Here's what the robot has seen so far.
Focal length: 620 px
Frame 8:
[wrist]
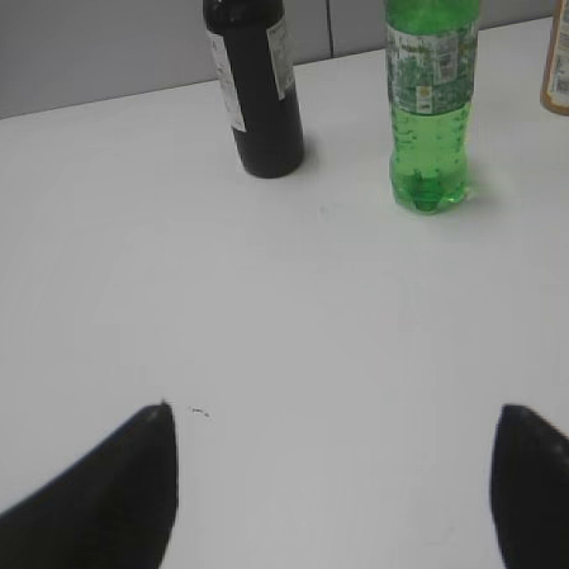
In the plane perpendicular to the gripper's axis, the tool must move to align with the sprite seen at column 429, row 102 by 7 centimetres to the right and 4 centimetres up.
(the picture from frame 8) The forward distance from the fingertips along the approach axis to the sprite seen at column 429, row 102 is 33 centimetres.
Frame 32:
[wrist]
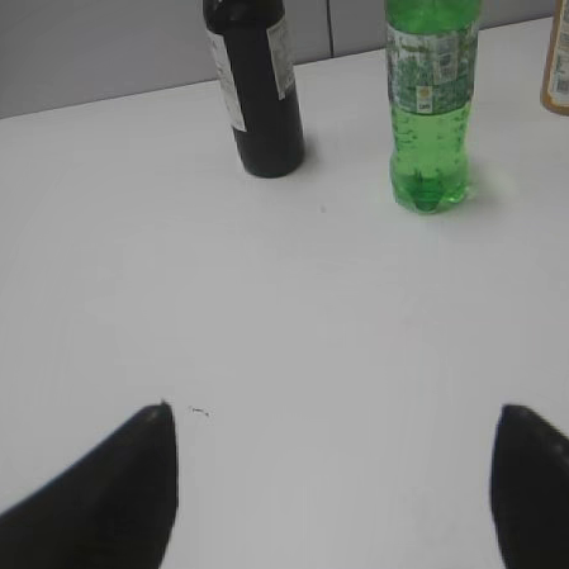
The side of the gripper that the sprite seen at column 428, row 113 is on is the right.
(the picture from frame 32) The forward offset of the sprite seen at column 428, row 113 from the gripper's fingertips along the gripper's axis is 34 centimetres.
